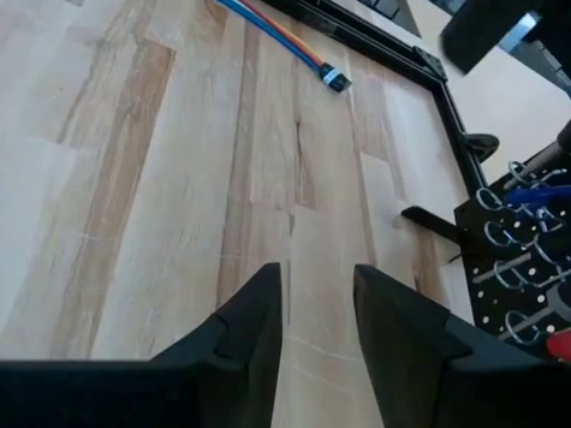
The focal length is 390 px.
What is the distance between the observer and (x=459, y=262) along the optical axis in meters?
0.426

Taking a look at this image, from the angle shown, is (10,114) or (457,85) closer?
(10,114)

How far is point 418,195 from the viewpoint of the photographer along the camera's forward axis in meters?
0.461

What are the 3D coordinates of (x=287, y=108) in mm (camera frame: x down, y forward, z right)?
(-114, 425, 2)

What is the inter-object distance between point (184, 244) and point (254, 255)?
0.178ft

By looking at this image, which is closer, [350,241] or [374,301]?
[374,301]

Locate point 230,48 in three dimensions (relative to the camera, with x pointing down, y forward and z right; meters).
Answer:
(-0.184, 0.433, -0.062)

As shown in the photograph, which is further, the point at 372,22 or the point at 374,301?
the point at 372,22

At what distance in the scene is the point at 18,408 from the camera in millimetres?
35

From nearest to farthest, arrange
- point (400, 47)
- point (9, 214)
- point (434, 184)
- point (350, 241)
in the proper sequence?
point (9, 214), point (350, 241), point (434, 184), point (400, 47)

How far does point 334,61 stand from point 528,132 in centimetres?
51.8

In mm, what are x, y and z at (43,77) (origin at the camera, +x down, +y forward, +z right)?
(-103, 292, -183)

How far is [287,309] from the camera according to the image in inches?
11.33

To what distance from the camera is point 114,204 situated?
0.869 ft

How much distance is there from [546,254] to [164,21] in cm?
40.5

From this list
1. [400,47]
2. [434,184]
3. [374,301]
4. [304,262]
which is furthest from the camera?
[400,47]

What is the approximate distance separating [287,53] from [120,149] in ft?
0.919

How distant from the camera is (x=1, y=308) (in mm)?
202

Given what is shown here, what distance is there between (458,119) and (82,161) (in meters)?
0.538

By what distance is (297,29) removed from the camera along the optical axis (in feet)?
1.760

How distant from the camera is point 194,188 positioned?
1.001ft

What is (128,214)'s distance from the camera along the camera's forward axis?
0.871ft

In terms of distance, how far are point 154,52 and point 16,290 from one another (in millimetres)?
253
